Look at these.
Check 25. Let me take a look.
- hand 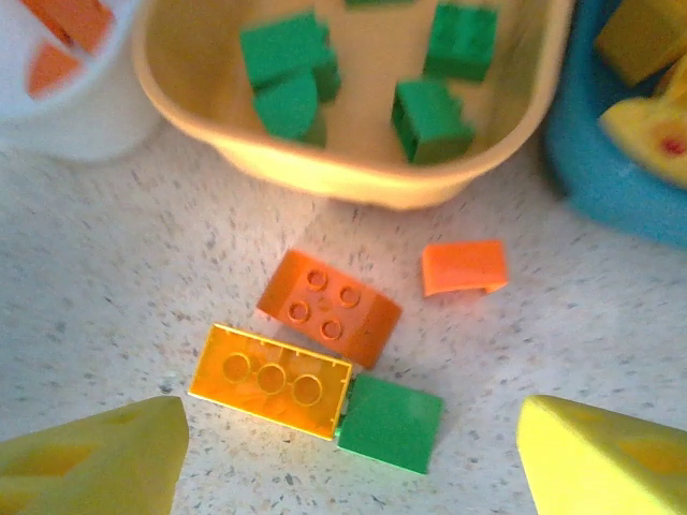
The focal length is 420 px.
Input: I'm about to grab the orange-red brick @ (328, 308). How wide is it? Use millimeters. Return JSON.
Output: {"answer_mm": 31}
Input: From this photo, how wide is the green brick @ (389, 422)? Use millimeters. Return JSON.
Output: {"answer_mm": 38}
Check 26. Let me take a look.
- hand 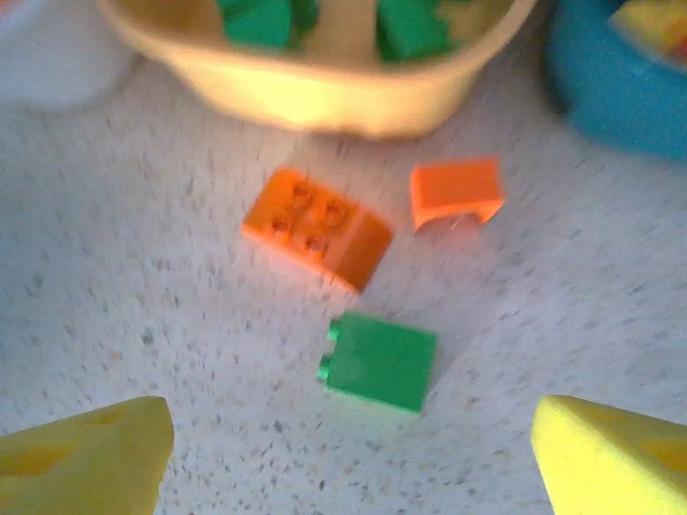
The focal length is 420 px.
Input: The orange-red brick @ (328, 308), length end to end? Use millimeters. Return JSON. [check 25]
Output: {"answer_mm": 60}
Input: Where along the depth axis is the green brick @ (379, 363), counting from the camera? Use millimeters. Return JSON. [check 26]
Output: {"answer_mm": 163}
